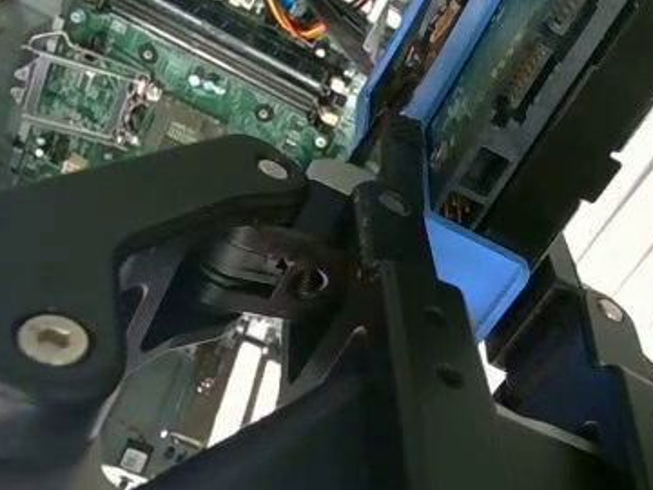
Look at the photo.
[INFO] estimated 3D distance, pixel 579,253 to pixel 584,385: 0.416 m
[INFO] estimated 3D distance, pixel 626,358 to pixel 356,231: 0.047 m
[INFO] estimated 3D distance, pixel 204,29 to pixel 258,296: 0.329 m
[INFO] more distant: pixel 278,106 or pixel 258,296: pixel 278,106
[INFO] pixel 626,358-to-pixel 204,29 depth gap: 0.300 m
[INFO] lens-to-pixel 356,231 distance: 0.109 m
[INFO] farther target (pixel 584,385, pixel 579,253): pixel 579,253
